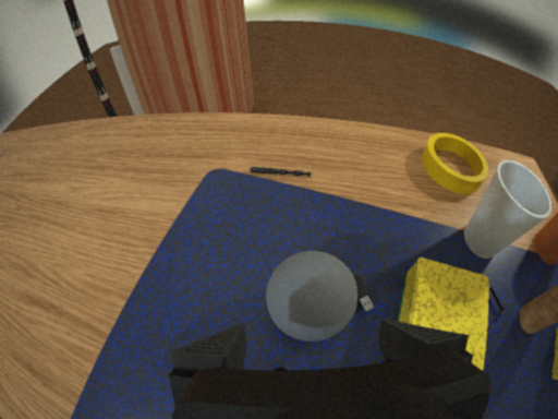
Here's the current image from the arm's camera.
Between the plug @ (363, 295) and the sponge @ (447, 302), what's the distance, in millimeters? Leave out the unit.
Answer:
71
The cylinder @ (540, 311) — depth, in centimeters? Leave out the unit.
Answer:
15.9
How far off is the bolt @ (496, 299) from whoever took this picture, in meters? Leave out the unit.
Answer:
0.199
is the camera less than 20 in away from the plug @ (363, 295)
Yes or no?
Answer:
yes
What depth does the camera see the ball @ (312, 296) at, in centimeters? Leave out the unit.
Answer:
16.0
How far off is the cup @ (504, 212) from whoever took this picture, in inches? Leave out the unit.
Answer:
7.1
